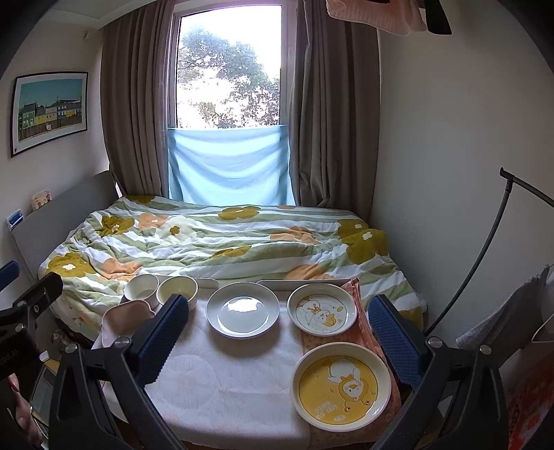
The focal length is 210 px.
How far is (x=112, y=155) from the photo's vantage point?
51.93 inches

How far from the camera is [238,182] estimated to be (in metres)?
1.61

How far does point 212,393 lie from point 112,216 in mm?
1342

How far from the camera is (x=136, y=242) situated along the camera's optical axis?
0.99 meters

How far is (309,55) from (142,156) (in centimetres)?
148.3

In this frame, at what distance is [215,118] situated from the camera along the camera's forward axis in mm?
1481

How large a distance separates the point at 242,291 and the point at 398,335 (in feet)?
1.61

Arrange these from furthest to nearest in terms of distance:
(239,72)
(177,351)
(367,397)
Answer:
1. (239,72)
2. (177,351)
3. (367,397)

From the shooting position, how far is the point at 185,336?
40.9 centimetres

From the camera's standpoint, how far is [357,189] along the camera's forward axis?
147.5 centimetres

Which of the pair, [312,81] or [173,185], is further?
[173,185]

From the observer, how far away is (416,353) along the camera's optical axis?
6.1 cm

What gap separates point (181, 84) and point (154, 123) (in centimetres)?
43.0

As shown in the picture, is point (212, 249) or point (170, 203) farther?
point (170, 203)

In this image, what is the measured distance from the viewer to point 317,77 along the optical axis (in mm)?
1173

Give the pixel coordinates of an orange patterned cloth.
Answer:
[350, 338]

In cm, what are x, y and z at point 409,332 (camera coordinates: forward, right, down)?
(7.4, 5.8, 4.3)

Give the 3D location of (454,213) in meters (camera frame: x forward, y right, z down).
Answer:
(0.653, 0.735, -0.094)
